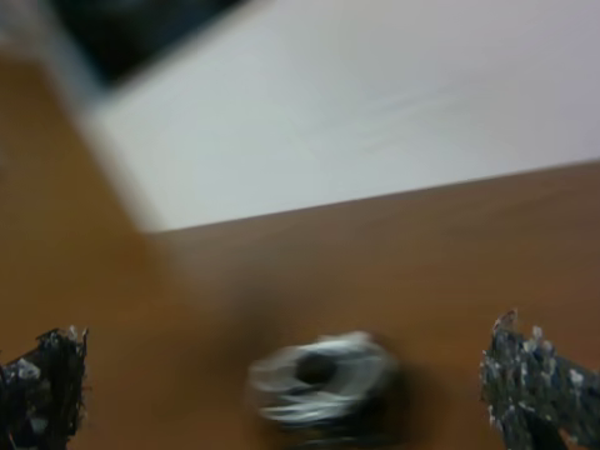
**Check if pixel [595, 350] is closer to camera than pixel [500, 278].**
Yes

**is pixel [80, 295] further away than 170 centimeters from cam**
No

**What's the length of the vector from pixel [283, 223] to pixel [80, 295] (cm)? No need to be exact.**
50 centimeters

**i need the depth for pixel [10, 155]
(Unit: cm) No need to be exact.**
87 centimeters

